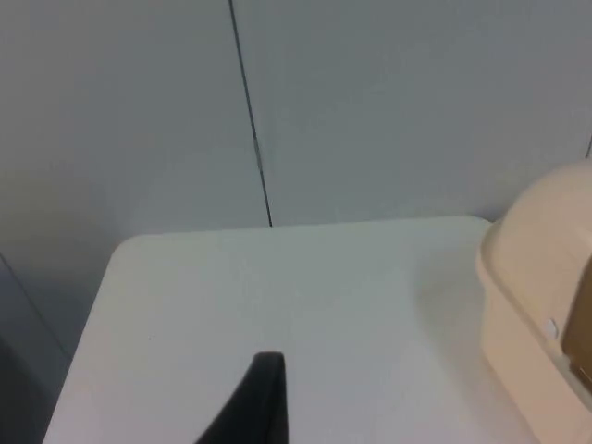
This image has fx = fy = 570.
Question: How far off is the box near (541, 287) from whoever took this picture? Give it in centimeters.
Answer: 44.6 cm.

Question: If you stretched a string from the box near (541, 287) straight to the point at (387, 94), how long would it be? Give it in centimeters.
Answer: 28.2 cm.

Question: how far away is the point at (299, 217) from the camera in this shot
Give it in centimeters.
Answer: 76.3 cm.

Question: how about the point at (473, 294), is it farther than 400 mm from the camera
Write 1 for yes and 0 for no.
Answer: 1

